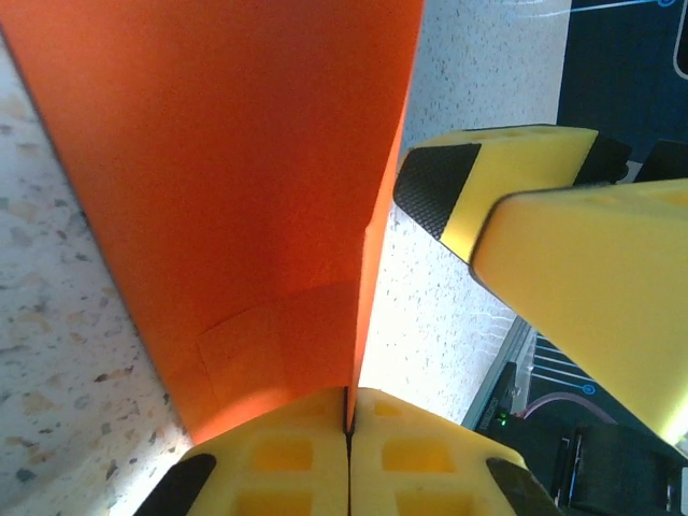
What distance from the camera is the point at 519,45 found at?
0.298 meters

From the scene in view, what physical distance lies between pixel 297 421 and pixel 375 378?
0.352 ft

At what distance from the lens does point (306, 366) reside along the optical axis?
108 mm

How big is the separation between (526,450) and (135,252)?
15.37 inches

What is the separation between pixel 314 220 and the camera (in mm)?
102

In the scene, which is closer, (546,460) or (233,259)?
(233,259)

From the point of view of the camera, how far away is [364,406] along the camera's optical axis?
3.13 inches

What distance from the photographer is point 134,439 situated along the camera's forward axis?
0.083 m

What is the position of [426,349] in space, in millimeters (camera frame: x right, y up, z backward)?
(45, -50, -228)

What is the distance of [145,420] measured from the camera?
8.5 cm

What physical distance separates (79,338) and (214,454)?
0.031 meters

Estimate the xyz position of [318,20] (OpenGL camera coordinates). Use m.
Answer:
(-0.006, 0.053, -0.094)

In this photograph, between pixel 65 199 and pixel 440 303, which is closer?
pixel 65 199

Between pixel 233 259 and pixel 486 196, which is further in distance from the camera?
pixel 486 196

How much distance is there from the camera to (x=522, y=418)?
0.398 meters

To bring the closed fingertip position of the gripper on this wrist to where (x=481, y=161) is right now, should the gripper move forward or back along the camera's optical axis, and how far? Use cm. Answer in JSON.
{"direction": "forward", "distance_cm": 2.3}

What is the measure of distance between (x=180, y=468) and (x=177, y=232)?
4.3 centimetres

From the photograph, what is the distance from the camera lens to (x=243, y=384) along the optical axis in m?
0.100

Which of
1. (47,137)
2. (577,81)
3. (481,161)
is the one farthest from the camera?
(577,81)

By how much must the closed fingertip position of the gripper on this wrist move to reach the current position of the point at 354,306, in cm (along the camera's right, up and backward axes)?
(0.1, 2.1, -1.8)

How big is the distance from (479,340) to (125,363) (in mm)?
300

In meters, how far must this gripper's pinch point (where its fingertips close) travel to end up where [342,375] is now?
0.020

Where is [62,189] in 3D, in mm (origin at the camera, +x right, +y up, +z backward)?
(-44, 11, -65)

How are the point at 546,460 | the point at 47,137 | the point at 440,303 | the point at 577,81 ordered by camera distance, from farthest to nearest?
the point at 577,81 → the point at 546,460 → the point at 440,303 → the point at 47,137

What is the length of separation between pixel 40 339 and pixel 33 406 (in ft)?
0.037

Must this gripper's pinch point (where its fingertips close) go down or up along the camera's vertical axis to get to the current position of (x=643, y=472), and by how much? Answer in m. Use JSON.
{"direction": "down", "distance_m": 0.130}

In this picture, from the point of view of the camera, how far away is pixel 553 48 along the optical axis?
0.414 metres
